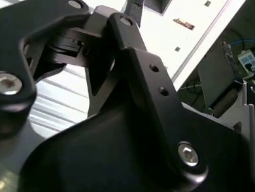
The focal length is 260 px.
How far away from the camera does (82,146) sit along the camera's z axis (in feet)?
0.221

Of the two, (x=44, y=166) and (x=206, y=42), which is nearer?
(x=44, y=166)

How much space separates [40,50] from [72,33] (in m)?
0.015

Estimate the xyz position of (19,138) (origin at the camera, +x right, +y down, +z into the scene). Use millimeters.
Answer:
(-27, 11, 69)

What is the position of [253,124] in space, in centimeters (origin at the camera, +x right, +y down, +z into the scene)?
(4.7, 1.1, 9.3)

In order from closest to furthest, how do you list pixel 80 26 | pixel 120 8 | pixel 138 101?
pixel 138 101 < pixel 80 26 < pixel 120 8

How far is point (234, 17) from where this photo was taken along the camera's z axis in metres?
1.141

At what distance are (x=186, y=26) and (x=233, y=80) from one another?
24.3 cm

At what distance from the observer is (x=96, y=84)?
0.367 ft

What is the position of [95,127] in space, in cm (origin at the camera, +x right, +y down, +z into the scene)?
(-0.9, 0.9, 7.4)

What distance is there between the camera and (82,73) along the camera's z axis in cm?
43.3

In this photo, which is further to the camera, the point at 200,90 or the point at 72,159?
the point at 200,90

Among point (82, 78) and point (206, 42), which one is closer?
point (206, 42)

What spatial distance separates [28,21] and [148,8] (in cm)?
23.1

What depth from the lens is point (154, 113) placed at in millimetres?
75

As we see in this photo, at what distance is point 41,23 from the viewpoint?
89 millimetres

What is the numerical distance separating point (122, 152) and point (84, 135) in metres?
0.011

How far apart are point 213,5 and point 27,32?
297 millimetres

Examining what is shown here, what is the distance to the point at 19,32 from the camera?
0.081 metres

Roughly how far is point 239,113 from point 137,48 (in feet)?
0.168

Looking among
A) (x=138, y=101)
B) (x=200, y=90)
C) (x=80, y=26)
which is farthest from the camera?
(x=200, y=90)

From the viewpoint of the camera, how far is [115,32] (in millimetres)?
103

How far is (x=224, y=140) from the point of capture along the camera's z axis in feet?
0.297
